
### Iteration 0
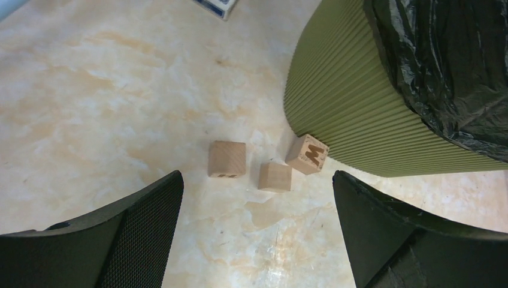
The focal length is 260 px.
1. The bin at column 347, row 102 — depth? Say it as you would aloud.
Twenty centimetres

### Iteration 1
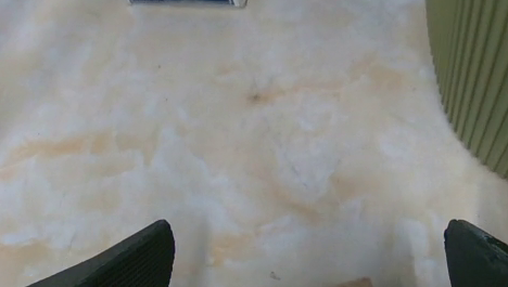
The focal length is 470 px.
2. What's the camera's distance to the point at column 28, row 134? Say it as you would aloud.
Twenty-four centimetres
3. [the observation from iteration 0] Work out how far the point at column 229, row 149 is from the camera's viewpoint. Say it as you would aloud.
Twenty-four centimetres
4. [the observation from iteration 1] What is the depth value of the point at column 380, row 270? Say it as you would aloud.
Seventeen centimetres
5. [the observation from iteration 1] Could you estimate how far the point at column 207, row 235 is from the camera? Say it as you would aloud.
Nineteen centimetres
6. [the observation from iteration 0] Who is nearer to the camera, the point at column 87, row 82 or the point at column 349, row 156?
The point at column 87, row 82
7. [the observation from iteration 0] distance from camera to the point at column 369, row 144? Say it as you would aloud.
Twenty-three centimetres
